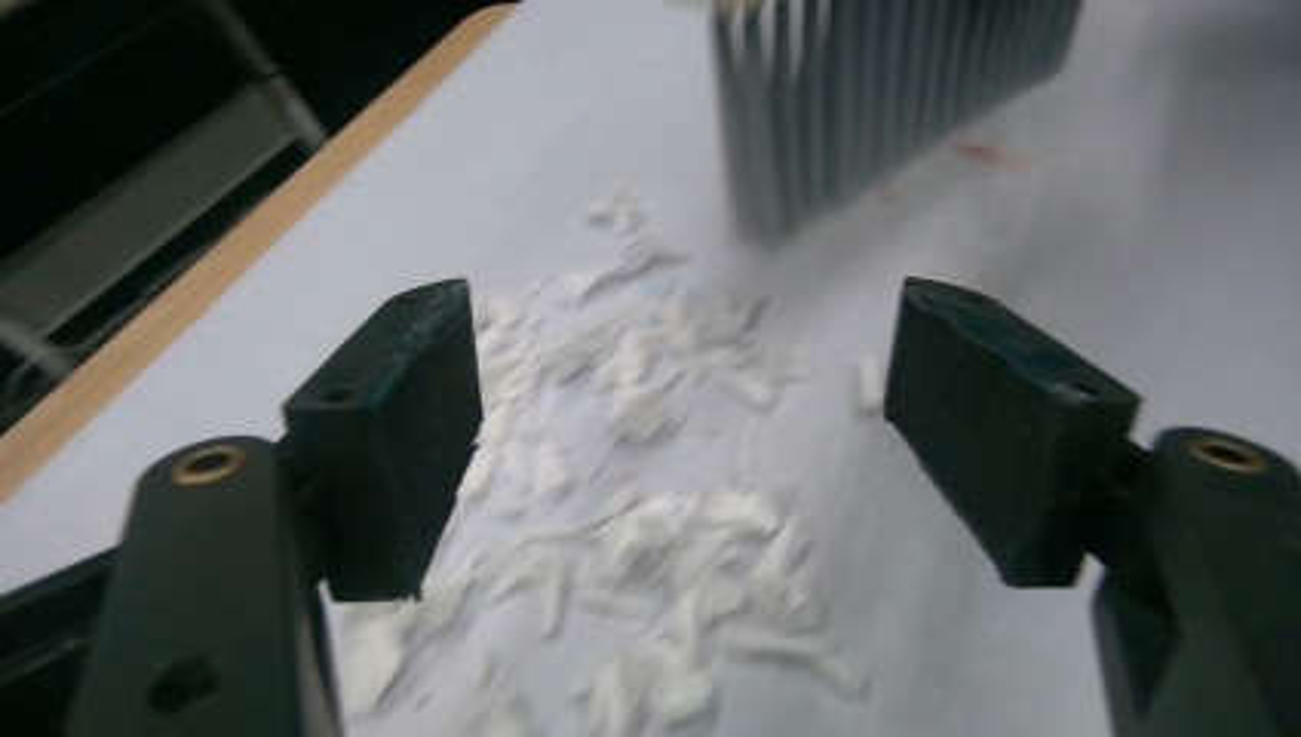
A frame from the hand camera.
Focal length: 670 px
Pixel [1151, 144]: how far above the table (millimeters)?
0
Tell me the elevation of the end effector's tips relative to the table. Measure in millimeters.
119
